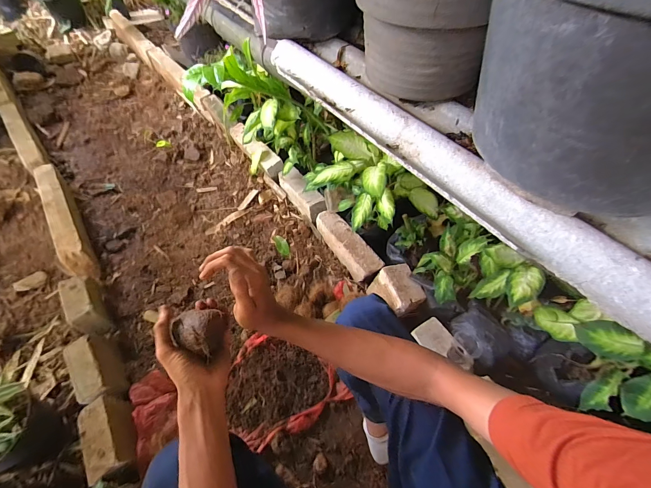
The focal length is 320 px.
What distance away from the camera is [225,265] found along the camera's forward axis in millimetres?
416

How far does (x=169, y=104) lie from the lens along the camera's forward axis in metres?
1.744

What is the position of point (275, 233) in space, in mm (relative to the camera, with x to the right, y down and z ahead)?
(-195, -43, 1239)

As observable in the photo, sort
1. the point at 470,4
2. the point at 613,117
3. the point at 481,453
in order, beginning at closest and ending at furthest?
1. the point at 613,117
2. the point at 470,4
3. the point at 481,453

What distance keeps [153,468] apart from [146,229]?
1.088 meters

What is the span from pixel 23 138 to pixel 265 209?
1.121 meters

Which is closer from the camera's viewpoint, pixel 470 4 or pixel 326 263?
pixel 470 4

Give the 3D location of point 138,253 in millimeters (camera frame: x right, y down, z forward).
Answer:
(-723, 37, 1219)

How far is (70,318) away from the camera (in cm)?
93.5

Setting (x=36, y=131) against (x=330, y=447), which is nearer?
(x=330, y=447)

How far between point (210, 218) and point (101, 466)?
86.2cm

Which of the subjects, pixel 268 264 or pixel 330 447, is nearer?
pixel 330 447

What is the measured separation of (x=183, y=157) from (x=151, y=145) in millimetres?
189

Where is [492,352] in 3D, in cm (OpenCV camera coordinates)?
(45.3, 29.4, 85.3)

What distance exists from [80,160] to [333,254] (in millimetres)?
1346

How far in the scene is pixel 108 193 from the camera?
1.392 metres

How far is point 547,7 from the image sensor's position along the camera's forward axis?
20.1cm

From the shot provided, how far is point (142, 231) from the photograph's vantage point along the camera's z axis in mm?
1286

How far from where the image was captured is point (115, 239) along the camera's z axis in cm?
125.0

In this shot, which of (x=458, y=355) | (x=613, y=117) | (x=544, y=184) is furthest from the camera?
(x=458, y=355)

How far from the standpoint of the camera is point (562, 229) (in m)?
0.287

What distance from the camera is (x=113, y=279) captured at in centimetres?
113.6

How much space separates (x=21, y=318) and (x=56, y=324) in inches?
4.22
